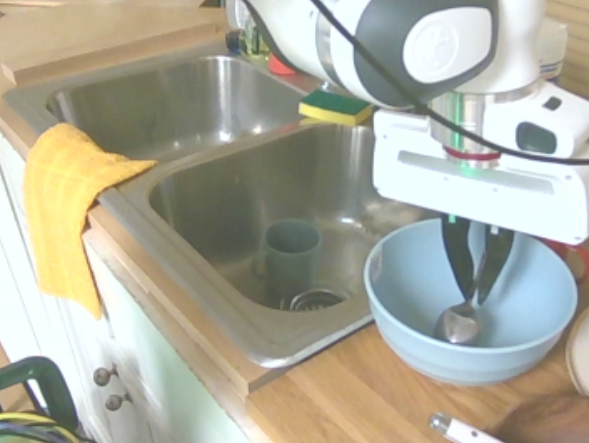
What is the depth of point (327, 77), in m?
0.47
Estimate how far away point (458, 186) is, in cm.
55.7
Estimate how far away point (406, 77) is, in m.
0.41
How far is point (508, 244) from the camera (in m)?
0.58
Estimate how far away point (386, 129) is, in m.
0.57
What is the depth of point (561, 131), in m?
0.47
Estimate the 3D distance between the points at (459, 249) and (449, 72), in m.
0.21
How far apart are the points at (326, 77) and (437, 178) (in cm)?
15.1
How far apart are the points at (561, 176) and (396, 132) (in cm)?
14.6
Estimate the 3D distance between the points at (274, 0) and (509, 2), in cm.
16.6
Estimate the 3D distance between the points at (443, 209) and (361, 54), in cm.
21.6
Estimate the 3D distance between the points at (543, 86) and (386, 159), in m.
0.15
